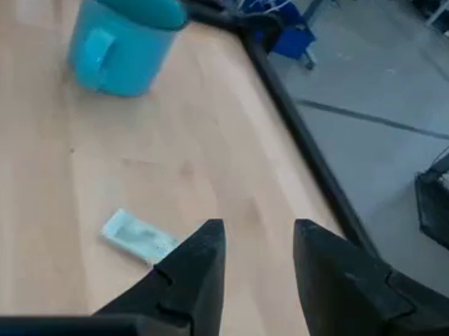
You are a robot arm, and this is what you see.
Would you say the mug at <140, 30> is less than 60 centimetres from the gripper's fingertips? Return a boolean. True
